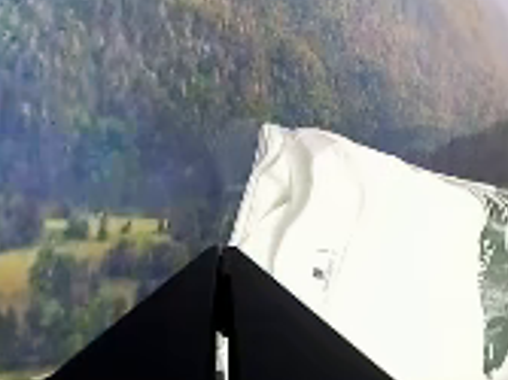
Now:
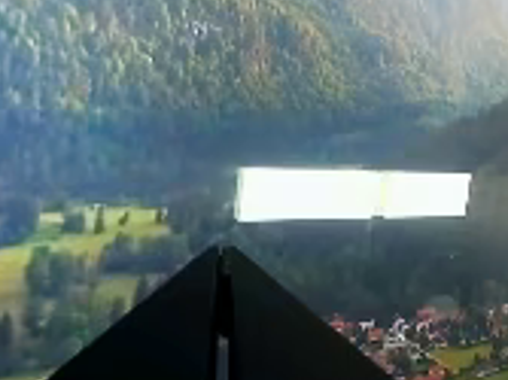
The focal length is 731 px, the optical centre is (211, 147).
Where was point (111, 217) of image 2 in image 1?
[114, 224]
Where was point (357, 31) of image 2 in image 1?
[352, 57]
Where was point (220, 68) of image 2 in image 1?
[221, 87]
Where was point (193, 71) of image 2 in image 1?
[195, 88]
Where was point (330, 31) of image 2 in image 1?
[326, 56]
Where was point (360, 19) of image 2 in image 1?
[355, 46]
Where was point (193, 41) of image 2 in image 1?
[196, 59]
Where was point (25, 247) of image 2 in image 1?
[30, 251]
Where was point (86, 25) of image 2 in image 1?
[95, 41]
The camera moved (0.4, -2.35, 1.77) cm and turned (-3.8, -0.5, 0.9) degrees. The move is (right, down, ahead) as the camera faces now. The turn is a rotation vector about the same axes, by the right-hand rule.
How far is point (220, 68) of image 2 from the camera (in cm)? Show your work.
Match in image 1: (221, 87)
Lens distortion: small
With the camera's turn undone = (221, 87) rotated by (3.8, 0.5, -0.9) degrees = (226, 38)
Shift in y = 38 - 68 = -30 px
Pixels from centre = 38 - 147 = -109 px
Depth = (focal length × move down - pixels from centre × move ahead) / shift = (731 × (-2.35) - (-109) × 1.77) / (-30) = (-1717.85 - (-192.93)) / (-30) = -1524.92 / (-30) = 50.8 cm
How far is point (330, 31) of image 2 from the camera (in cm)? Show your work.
Match in image 1: (326, 56)
Lens distortion: small
With the camera's turn undone = (326, 56) rotated by (3.8, 0.5, -0.9) degrees = (332, 4)
Shift in y = 4 - 31 = -27 px
Pixels from centre = 4 - 147 = -143 px
Depth = (focal length × move down - pixels from centre × move ahead) / shift = (731 × (-2.35) - (-143) × 1.77) / (-27) = (-1717.85 - (-253.11)) / (-27) = -1464.74 / (-27) = 54.2 cm
